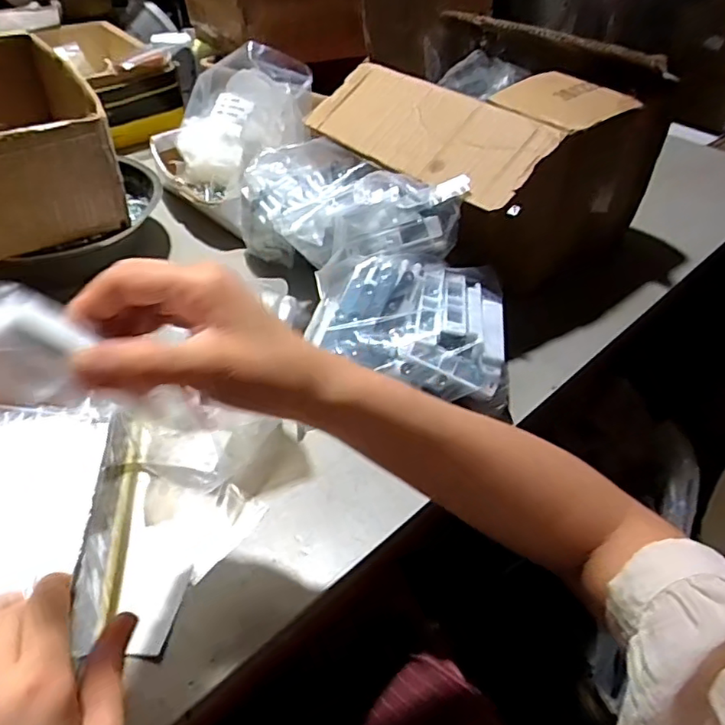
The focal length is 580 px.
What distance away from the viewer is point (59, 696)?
0.863ft

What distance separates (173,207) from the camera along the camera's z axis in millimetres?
774

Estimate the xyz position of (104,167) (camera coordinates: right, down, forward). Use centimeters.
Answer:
(-25.4, -19.3, 57.5)

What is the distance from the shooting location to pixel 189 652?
0.382 meters

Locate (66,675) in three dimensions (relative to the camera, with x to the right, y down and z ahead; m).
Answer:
(-0.136, 0.145, 0.270)

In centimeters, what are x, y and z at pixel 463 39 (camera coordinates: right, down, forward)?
(12.8, -41.1, 74.3)

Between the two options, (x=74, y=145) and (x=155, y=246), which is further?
(x=155, y=246)

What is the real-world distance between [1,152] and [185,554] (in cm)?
38.6

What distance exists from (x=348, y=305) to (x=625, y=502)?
27.4 centimetres

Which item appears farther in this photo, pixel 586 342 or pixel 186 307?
pixel 586 342

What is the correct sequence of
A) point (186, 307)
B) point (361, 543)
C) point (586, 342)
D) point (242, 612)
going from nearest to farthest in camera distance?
point (186, 307) < point (242, 612) < point (361, 543) < point (586, 342)

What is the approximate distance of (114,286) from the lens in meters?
0.297

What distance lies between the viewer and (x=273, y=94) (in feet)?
2.197

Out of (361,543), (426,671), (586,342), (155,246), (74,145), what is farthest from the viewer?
(155,246)

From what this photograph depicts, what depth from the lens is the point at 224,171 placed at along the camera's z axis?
768mm

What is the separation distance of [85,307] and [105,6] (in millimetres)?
1017

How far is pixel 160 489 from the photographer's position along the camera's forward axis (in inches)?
18.30

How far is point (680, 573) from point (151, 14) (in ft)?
3.814

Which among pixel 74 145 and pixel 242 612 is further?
pixel 74 145

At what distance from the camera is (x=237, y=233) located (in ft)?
2.383

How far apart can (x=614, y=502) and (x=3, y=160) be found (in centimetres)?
57.2

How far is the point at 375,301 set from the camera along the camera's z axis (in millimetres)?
529

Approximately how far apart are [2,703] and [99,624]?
97 millimetres
